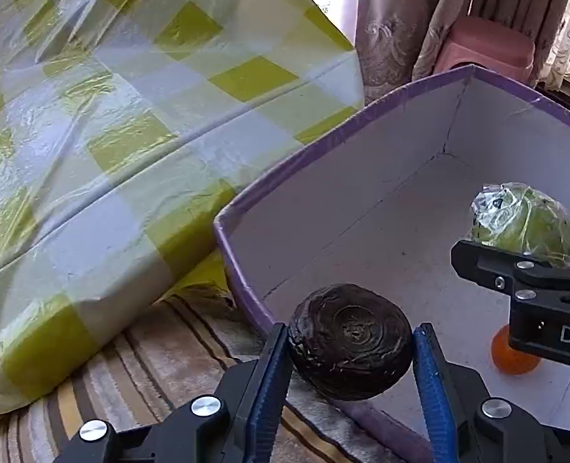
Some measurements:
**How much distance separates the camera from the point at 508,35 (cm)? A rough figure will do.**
It's 96 cm away.

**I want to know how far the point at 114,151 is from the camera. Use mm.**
253 mm, roughly.

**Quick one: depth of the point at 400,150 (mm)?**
It's about 330 mm away.

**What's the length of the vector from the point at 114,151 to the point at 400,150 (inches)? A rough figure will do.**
Roughly 9 in in a straight line.

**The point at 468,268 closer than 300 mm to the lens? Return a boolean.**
true

